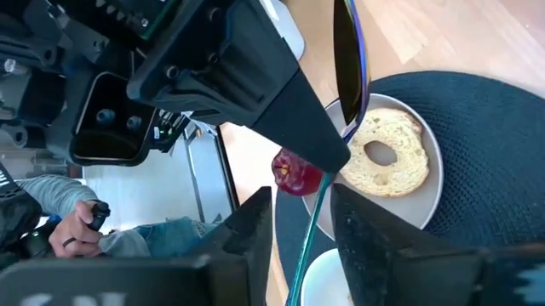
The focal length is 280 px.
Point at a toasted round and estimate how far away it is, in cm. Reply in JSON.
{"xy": [388, 127], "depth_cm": 30.7}
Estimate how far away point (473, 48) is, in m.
0.266
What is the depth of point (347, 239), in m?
0.086
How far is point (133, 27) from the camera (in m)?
0.094
